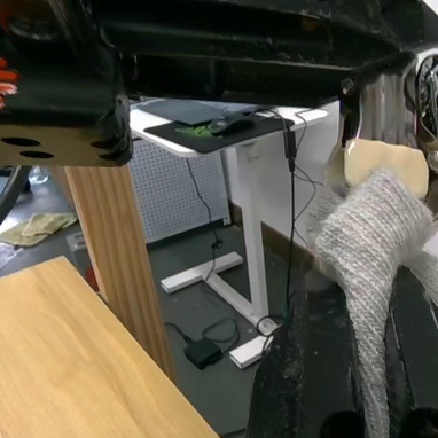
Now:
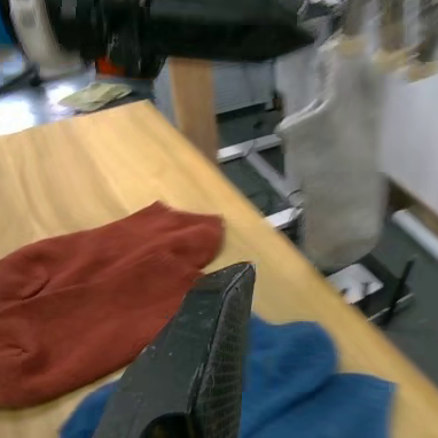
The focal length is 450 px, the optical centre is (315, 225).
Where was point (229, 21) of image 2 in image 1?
moved
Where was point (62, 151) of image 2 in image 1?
out of view
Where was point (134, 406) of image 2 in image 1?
on the gripper
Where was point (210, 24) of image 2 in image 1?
moved
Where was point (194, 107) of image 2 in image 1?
[123, 264]
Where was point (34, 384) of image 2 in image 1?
out of view
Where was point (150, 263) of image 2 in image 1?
out of view
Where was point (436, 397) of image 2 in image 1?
out of view
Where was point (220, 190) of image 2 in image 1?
[158, 399]
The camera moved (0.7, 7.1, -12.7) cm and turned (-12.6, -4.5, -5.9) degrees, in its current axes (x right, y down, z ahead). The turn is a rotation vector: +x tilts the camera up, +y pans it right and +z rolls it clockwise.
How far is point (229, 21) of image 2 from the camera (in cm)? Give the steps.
Same point in image 1: it moved, so can't triangulate
Depth by eye: about 18.8 cm
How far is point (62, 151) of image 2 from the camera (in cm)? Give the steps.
Same point in image 1: out of view, so can't triangulate
Depth by eye: about 49.1 cm
